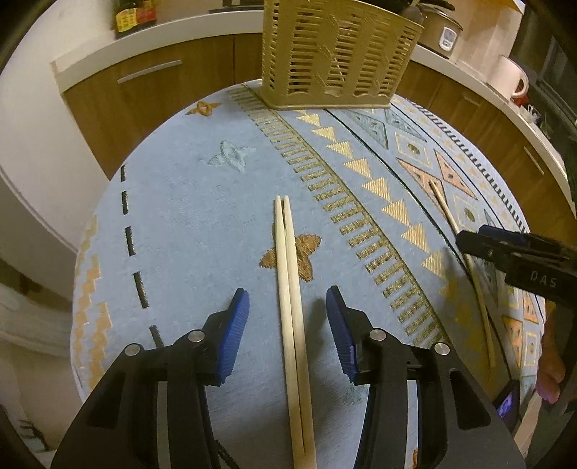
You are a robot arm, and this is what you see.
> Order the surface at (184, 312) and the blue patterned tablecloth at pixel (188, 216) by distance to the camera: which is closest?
the surface at (184, 312)
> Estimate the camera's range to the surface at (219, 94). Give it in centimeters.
23.6 cm
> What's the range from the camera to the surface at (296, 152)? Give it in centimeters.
19.2 cm
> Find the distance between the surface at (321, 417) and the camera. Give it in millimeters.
100 mm
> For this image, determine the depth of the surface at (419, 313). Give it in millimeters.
134 mm
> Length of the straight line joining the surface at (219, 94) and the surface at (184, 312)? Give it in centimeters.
26.3 cm
